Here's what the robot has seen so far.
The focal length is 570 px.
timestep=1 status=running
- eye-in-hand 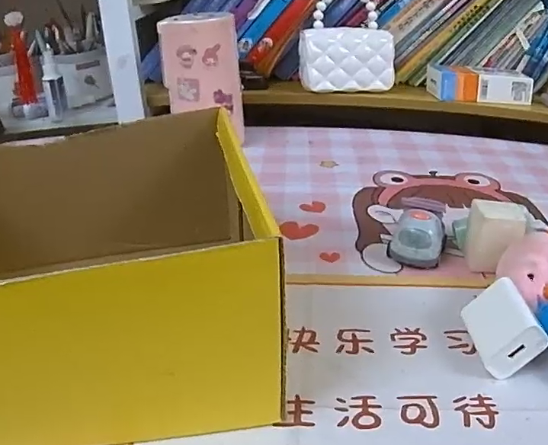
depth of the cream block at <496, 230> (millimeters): 423
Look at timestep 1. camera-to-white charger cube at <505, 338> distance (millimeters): 325
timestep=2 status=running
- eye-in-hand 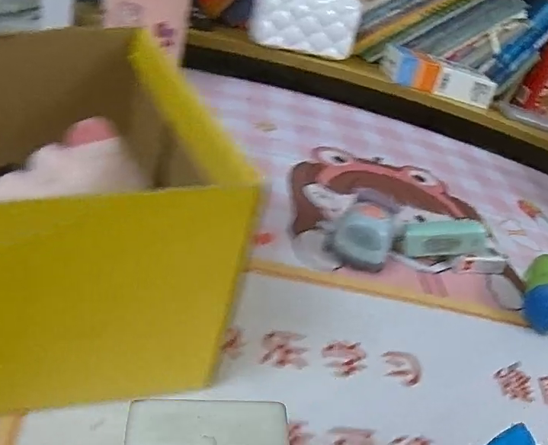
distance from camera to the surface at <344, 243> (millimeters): 390
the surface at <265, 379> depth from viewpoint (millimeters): 293
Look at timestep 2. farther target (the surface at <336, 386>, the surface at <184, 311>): surface at <336, 386>
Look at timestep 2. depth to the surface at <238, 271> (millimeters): 234
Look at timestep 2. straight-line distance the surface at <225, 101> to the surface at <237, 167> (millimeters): 395
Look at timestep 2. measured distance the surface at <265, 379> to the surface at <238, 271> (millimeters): 86
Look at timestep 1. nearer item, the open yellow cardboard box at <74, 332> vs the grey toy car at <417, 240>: open yellow cardboard box
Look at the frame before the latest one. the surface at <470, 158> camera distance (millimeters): 664
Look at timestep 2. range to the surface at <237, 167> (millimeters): 225
